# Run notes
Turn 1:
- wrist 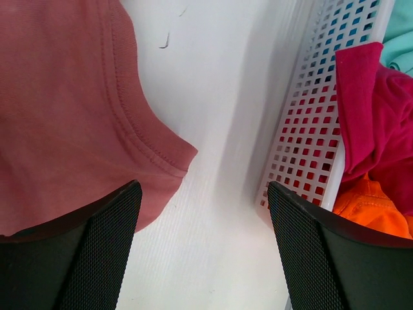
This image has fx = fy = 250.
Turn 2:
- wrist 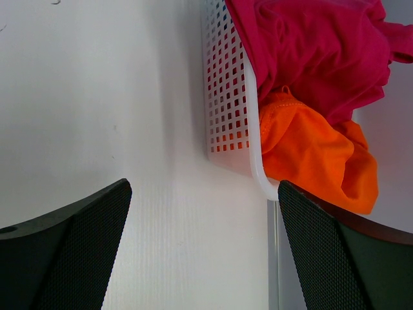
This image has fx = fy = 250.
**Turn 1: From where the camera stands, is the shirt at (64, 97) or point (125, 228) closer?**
When the shirt at (64, 97) and point (125, 228) are compared by distance to the camera, the closer is point (125, 228).

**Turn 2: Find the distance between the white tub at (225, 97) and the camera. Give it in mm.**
The z-distance from the camera to the white tub at (225, 97) is 260 mm.

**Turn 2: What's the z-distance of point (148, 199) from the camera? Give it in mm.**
The scene depth at point (148, 199) is 262 mm.

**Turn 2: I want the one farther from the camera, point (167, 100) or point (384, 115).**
Of point (167, 100) and point (384, 115), the one sitting further away is point (384, 115).

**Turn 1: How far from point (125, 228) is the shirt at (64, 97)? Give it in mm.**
From the shirt at (64, 97) to point (125, 228) it is 108 mm.

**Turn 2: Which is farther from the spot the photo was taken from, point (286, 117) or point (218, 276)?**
Of point (286, 117) and point (218, 276), the one with the larger depth is point (218, 276).

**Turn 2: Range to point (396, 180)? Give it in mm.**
The image puts point (396, 180) at a depth of 348 mm.

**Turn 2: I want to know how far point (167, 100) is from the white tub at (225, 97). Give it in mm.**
Between point (167, 100) and the white tub at (225, 97), the distance is 68 mm.

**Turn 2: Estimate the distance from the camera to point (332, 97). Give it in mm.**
Measured from the camera, point (332, 97) is 281 mm away.

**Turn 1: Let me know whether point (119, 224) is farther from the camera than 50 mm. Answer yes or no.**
Yes.

